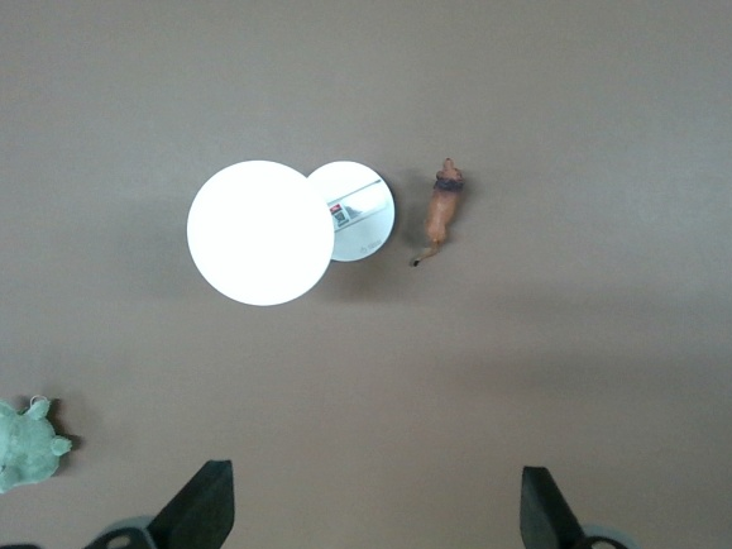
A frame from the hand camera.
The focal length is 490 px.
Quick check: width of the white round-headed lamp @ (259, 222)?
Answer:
11.7 cm
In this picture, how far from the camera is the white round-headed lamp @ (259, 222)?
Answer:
39.9 cm
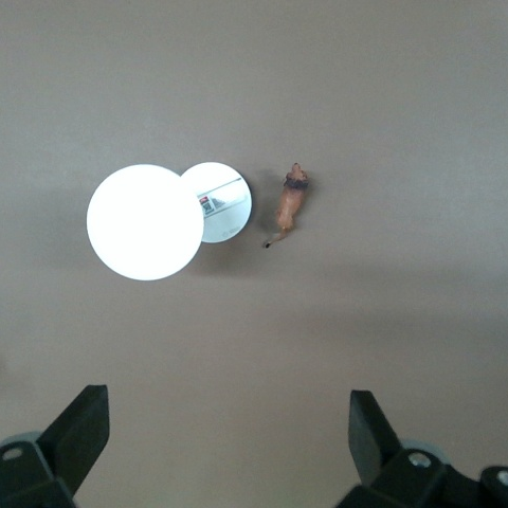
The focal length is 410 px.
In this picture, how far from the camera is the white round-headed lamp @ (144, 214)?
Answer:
41.8 cm
